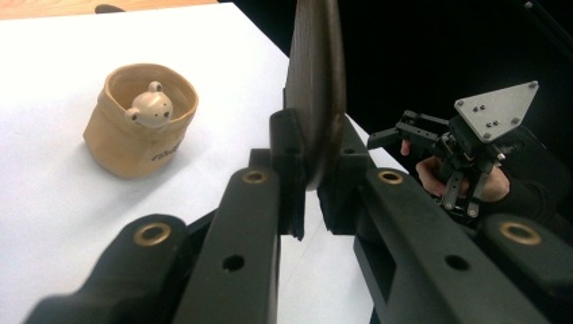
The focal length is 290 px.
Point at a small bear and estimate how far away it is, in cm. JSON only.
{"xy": [149, 107], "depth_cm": 20.9}
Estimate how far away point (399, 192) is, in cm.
7.5
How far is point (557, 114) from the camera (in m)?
1.026
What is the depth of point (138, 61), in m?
0.362
